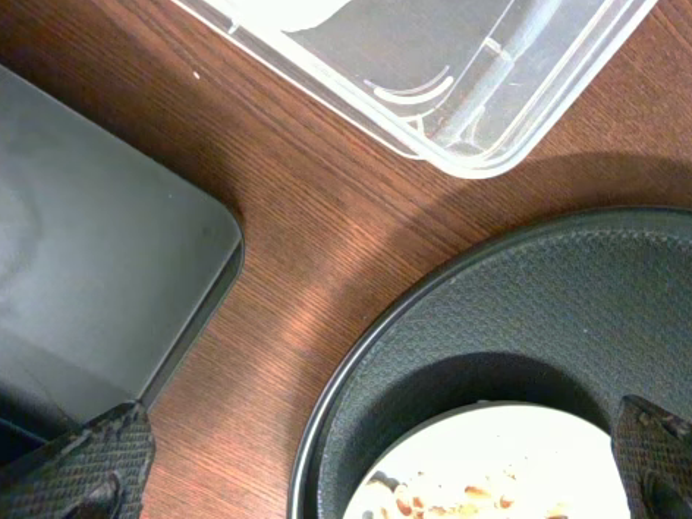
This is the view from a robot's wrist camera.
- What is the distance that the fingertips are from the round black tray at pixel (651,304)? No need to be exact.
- The Euclidean distance from the gripper fingertips to the round black tray at pixel (651,304) is 24 centimetres.
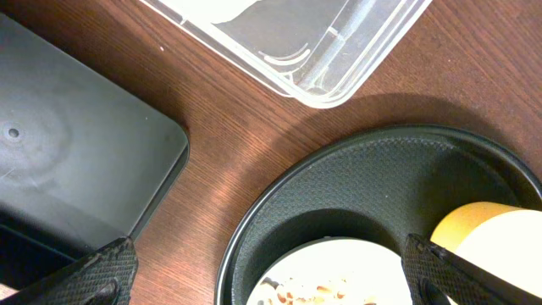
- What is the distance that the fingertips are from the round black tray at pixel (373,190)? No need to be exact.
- The Euclidean distance from the gripper fingertips to the round black tray at pixel (373,190) is 20 centimetres.
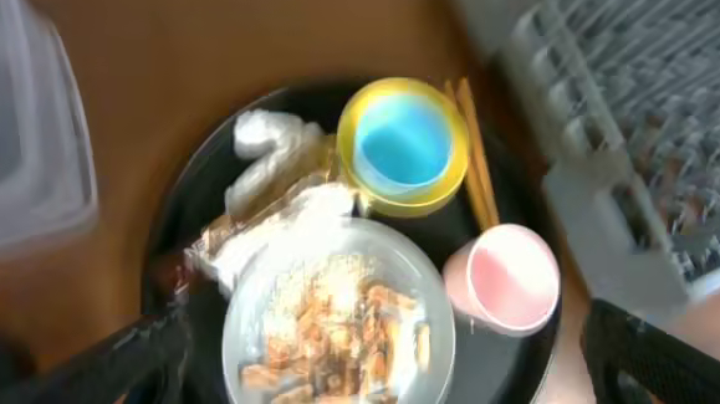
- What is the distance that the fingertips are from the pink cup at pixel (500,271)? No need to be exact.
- The Euclidean distance from the gripper fingertips to the pink cup at pixel (500,271) is 27 centimetres.
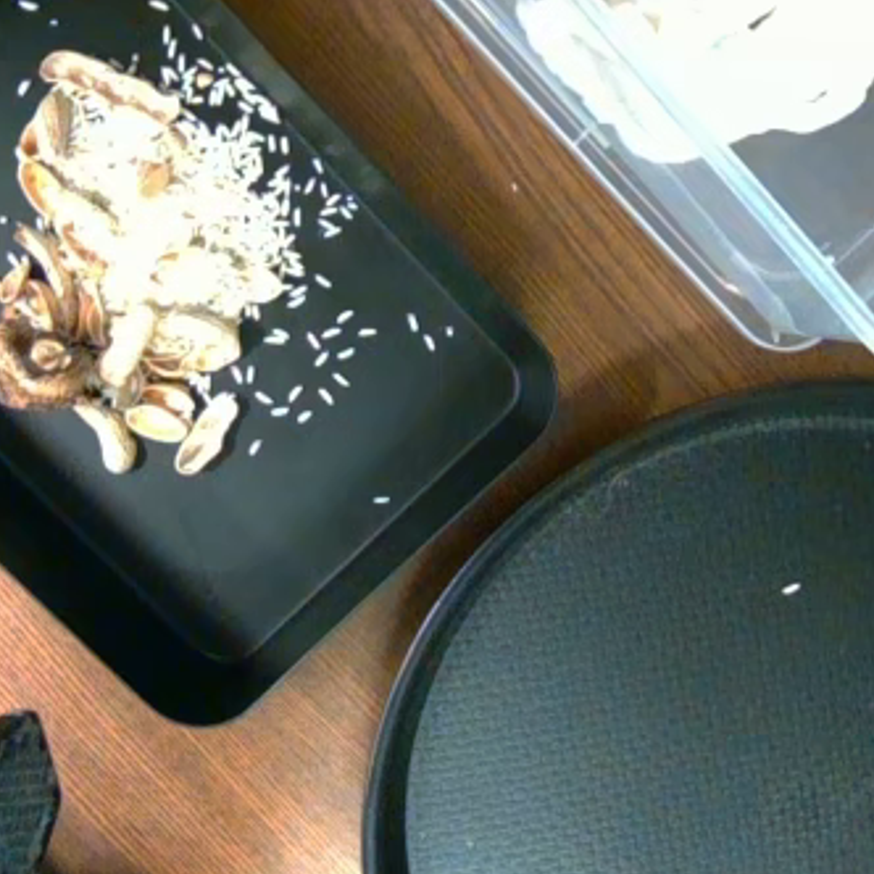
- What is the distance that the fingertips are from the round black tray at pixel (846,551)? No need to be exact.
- The Euclidean distance from the gripper fingertips to the round black tray at pixel (846,551) is 29 centimetres.
